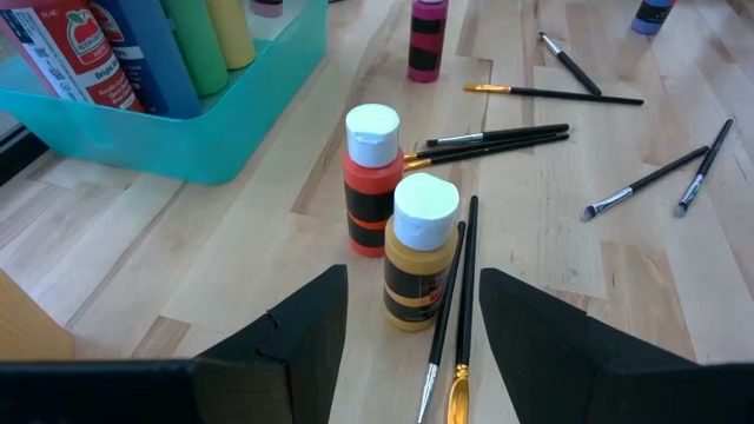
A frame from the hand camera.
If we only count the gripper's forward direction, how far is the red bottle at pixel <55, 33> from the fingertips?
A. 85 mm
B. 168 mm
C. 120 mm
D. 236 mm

B

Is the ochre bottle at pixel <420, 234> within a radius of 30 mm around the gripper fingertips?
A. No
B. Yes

A

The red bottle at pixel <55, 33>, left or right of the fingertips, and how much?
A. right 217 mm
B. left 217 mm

B

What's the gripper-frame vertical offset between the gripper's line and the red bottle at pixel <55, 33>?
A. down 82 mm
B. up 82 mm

B

